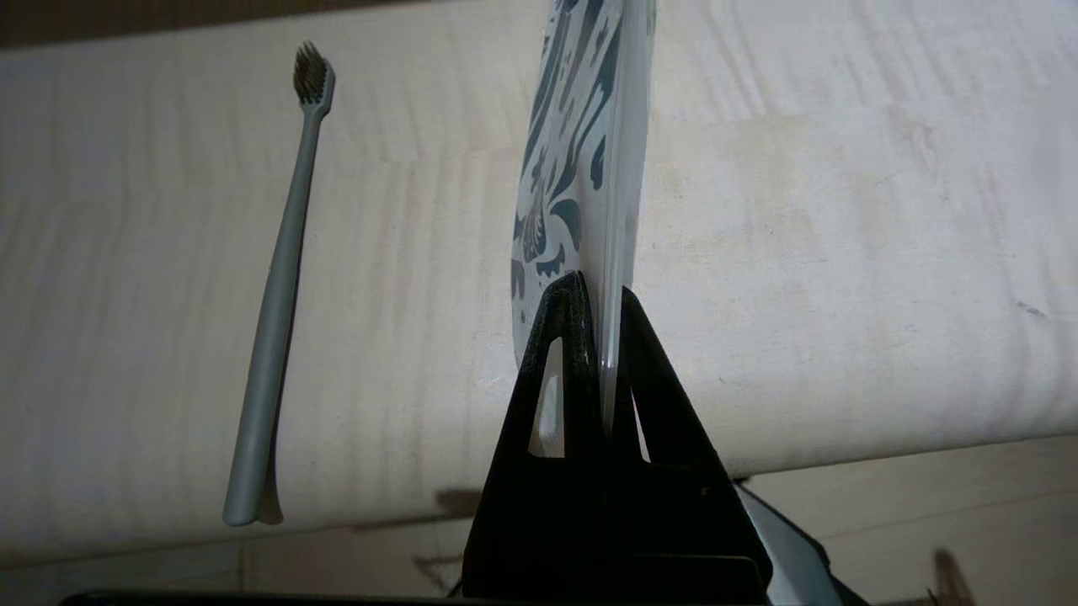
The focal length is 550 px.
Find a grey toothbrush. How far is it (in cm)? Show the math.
Position in the image: (276, 311)
Edges: (243, 524), (318, 52)
Span in pixels = sqrt((318 - 243)**2 + (524 - 52)**2) = 478 px
Real span ~ 17.7 cm
Depth = focal length * real span / span in pixels = 550 * 17.7 / 478 = 20.4 cm
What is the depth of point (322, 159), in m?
0.21
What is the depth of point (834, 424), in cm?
19.0
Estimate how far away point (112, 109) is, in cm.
22.3
